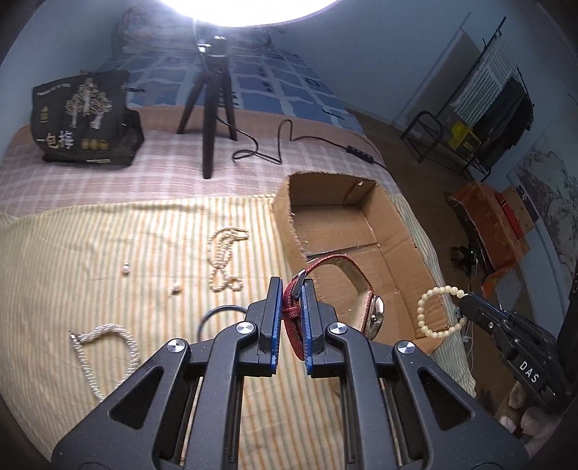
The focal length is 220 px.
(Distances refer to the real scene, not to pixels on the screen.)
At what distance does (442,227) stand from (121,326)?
1.489 metres

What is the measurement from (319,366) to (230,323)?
0.558ft

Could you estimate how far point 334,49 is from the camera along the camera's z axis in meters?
1.196

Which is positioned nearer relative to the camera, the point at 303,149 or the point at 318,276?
the point at 318,276

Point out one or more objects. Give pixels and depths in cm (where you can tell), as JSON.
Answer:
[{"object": "cardboard box", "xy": [398, 232], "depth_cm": 30.5}, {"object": "striped bedsheet", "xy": [90, 260]}, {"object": "watch", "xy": [373, 311]}, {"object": "pearl necklace", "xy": [221, 260]}]

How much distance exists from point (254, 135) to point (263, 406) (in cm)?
42.6

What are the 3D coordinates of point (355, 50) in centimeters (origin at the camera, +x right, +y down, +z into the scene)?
(48.6, -130.9, 120.6)

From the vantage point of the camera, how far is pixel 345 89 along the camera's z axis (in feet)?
4.944

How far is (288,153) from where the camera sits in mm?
400

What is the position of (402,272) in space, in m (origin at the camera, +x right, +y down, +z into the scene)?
(0.169, 0.066, 0.296)

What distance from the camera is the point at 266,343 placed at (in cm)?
7.1

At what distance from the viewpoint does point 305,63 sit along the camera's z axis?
40.08 inches

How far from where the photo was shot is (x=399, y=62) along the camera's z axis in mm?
1271

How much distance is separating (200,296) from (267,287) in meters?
0.075

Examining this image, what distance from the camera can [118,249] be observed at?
0.657ft

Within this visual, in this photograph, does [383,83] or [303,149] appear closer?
[303,149]

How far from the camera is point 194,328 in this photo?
192 mm

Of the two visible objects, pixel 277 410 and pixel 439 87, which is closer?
pixel 277 410
